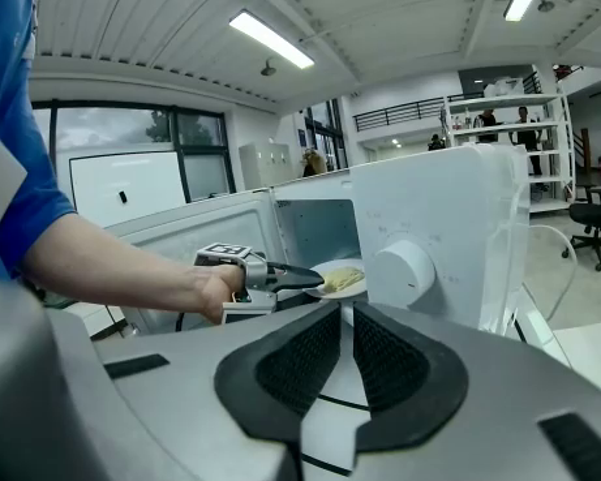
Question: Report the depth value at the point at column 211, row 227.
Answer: around 39.0 cm

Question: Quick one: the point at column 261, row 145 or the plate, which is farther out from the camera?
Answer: the point at column 261, row 145

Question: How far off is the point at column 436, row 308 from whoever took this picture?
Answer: around 9.8 cm

